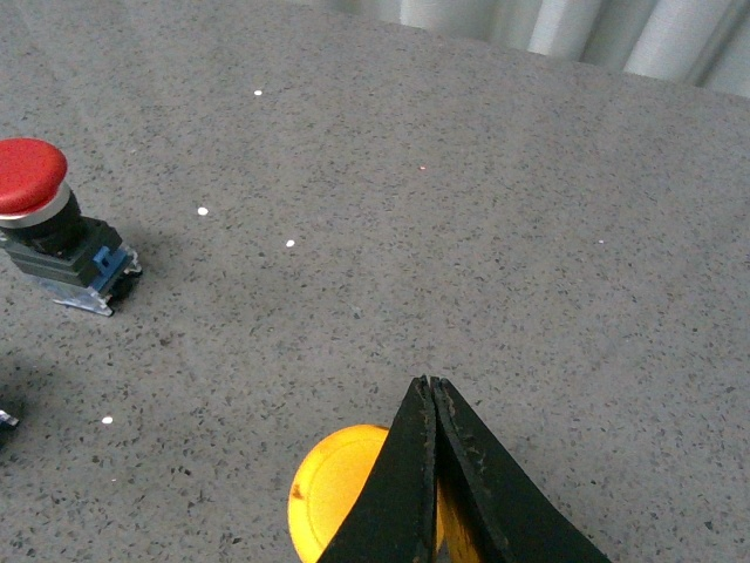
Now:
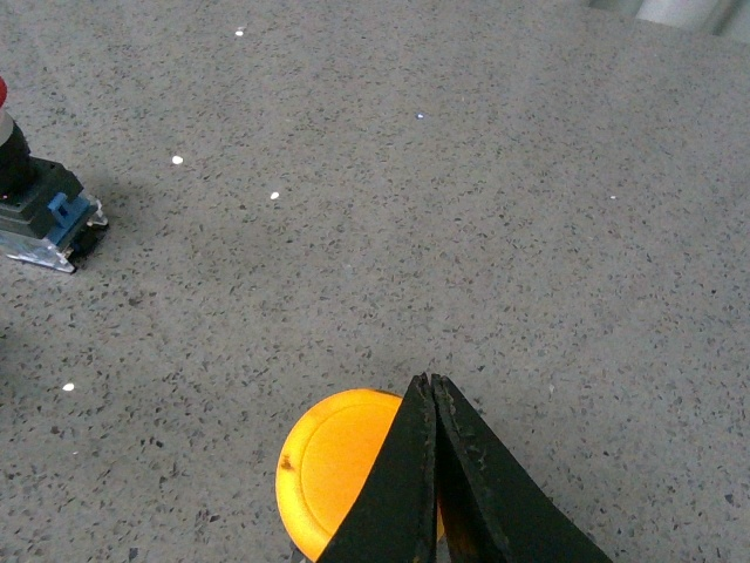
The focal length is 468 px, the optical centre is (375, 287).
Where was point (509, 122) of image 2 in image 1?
[504, 172]
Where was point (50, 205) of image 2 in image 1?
[96, 258]
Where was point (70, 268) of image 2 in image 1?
[109, 311]
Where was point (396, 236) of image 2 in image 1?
[401, 280]
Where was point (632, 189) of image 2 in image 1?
[619, 233]
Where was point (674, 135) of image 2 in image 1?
[658, 182]
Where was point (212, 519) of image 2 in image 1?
[235, 541]
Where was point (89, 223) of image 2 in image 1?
[126, 271]
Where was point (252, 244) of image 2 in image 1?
[270, 289]
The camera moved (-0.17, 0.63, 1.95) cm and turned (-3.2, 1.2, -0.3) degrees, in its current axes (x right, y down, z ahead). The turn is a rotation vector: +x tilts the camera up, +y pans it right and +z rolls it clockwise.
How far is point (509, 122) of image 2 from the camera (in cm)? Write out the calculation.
In image 1: (504, 172)
Lens distortion: small
With the camera's turn undone = (504, 172) rotated by (3.2, -1.2, 0.3) degrees = (496, 145)
Shift in y = 145 - 122 = 23 px
Pixels from centre = 145 - 287 = -142 px
Depth = (focal length * move down - pixels from centre * move ahead) / shift = (468 * 0.63 - (-142) * 1.95) / 23 = (294.84 - (-276.9)) / 23 = 571.74 / 23 = 24.9 cm
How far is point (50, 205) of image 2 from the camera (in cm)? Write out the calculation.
In image 1: (96, 258)
Lens distortion: small
With the camera's turn undone = (96, 258) rotated by (3.2, -1.2, 0.3) degrees = (81, 230)
Shift in x = 81 - 50 = 31 px
Pixels from centre = 81 - 375 = -294 px
Depth = (focal length * move right - pixels from centre * move ahead) / shift = (468 * (-0.17) - (-294) * 1.95) / 31 = (-79.56 - (-573.3)) / 31 = 493.74 / 31 = 15.9 cm
